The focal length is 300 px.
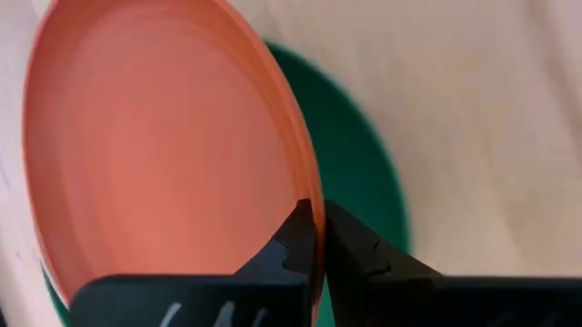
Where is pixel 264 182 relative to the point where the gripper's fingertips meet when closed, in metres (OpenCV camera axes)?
(-0.022, -0.013, 0.013)

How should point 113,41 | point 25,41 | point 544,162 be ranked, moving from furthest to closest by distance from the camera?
point 25,41 → point 544,162 → point 113,41

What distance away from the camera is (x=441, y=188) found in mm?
181

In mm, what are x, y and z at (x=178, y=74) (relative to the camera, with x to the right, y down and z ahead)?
(-52, -42, 134)

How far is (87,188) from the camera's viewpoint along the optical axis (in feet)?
0.561

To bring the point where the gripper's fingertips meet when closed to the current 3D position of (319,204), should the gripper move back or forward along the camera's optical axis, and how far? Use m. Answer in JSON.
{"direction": "back", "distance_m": 0.019}

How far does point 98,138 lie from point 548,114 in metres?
0.254

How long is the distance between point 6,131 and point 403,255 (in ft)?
1.157

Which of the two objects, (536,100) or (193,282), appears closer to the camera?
(193,282)

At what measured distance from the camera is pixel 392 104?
0.184m

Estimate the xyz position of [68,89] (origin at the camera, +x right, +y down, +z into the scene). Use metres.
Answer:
(-0.125, -0.043, 0.161)

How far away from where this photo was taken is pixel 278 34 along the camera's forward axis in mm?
197

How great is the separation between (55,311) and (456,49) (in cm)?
38.8

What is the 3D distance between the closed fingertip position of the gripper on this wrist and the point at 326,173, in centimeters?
7.0

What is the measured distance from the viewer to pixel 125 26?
0.457ft

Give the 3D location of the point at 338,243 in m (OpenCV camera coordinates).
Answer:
(0.012, 0.020, 0.076)

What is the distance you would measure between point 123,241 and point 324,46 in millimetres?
170

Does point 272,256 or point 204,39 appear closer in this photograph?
point 272,256

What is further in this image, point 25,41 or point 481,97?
point 25,41

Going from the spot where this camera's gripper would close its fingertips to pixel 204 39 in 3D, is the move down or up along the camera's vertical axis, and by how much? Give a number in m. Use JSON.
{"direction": "up", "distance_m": 0.073}

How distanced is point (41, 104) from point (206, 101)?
0.111 meters

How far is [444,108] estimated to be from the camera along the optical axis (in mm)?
177

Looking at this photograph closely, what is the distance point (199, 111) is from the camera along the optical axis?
133 mm

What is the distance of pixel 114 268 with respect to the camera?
168 millimetres

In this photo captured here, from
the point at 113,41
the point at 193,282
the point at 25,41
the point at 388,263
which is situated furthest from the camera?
the point at 25,41

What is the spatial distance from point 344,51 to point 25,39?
275mm

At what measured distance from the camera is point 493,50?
0.168 m
